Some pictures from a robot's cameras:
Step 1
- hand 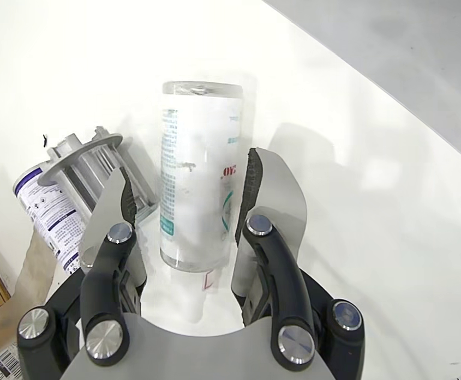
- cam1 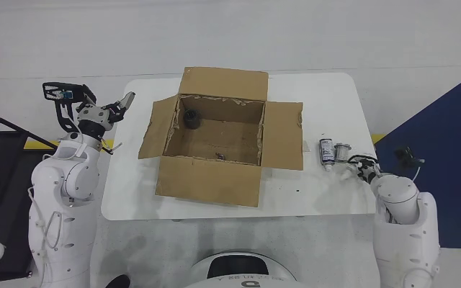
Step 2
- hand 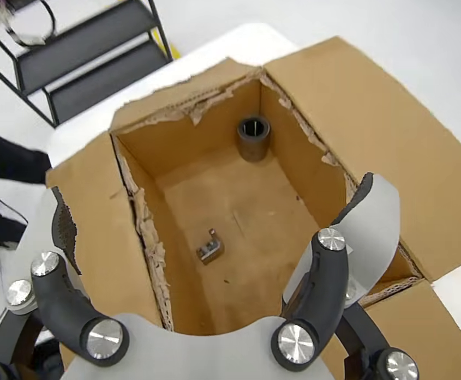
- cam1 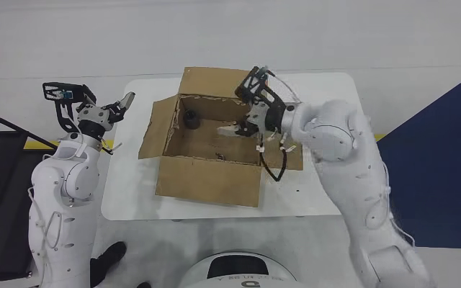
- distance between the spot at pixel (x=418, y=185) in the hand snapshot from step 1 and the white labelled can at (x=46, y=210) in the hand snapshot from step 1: 20.3 centimetres
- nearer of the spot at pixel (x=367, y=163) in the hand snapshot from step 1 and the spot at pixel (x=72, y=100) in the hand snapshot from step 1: the spot at pixel (x=367, y=163) in the hand snapshot from step 1
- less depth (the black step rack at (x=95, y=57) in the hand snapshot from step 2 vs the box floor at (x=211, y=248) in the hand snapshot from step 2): the box floor
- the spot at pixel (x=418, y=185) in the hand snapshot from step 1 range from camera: 11.4 centimetres
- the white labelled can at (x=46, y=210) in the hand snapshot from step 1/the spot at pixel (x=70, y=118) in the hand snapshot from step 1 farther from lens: the spot at pixel (x=70, y=118) in the hand snapshot from step 1
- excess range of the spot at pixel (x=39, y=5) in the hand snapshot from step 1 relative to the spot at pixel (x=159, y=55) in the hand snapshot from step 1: 2.9 centimetres
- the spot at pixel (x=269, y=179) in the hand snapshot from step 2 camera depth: 45.3 centimetres
